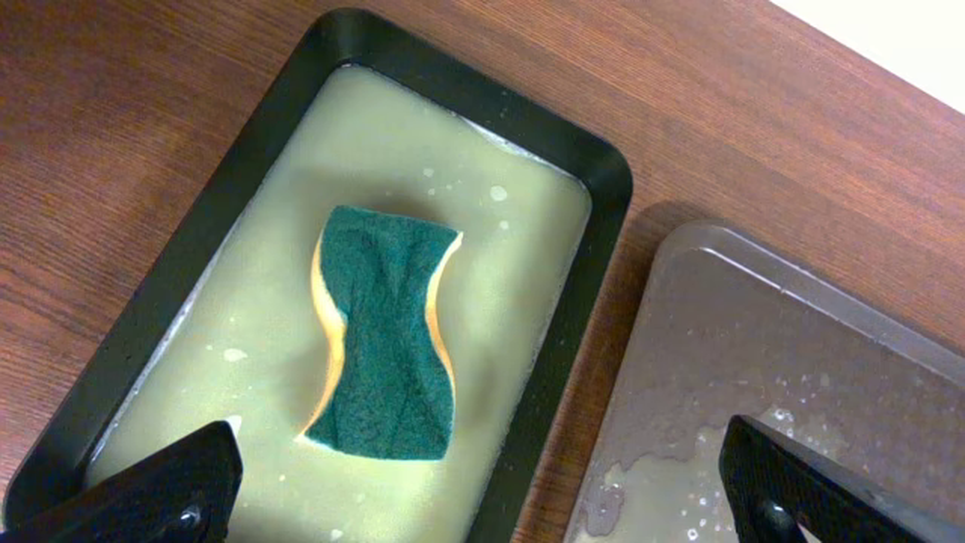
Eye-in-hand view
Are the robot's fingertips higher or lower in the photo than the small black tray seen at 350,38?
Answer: Lower.
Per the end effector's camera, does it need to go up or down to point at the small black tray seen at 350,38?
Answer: Up.
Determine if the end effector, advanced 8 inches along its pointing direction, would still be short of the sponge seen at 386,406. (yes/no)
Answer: No.
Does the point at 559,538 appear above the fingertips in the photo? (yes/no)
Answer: No.
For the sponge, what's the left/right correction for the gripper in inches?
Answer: Left by 1.7 inches.
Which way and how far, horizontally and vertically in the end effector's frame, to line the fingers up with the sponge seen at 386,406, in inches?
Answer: Left by 1.7 inches, down by 3.0 inches.
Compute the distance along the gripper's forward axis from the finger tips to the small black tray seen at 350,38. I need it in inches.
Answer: 9.0 inches.
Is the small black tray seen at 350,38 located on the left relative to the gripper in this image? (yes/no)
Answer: Yes.
